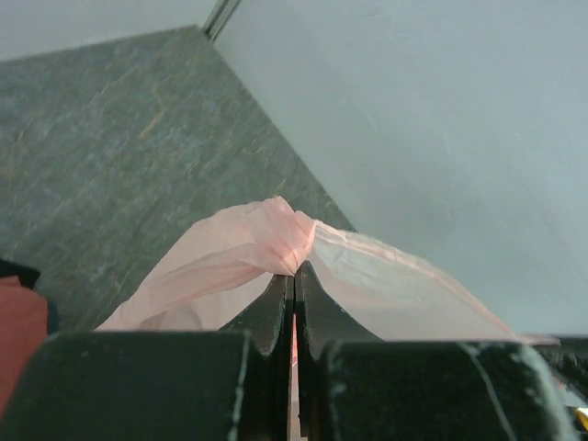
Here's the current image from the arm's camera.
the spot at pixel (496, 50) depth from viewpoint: 22.0 inches.
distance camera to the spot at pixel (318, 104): 29.7 inches.
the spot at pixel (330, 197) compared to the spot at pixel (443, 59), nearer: The spot at pixel (443, 59).
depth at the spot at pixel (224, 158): 25.9 inches.
